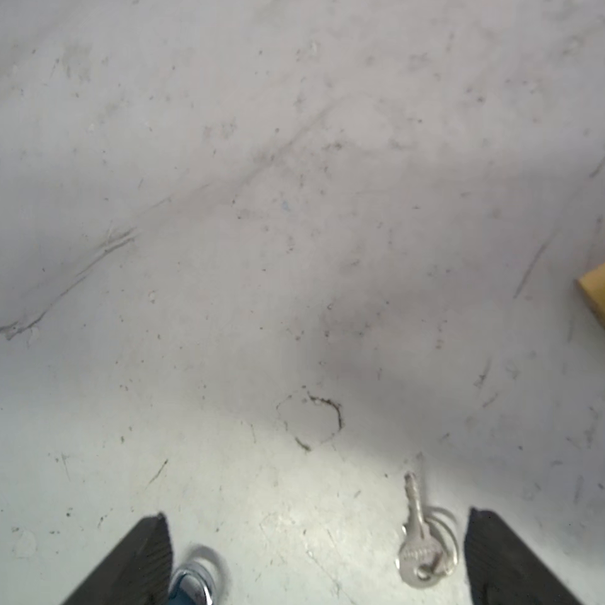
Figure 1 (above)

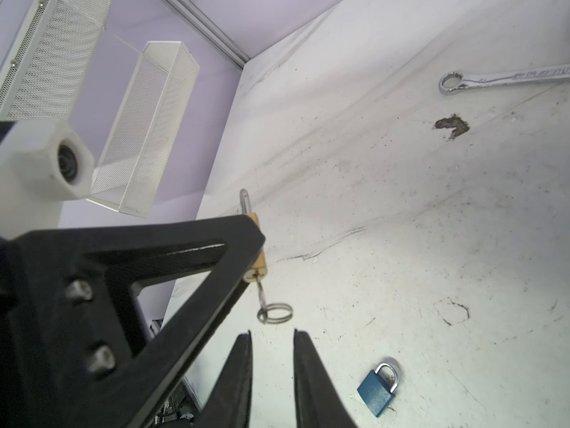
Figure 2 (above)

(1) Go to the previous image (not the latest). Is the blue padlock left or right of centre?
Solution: Left.
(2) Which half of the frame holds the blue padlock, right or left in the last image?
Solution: Right.
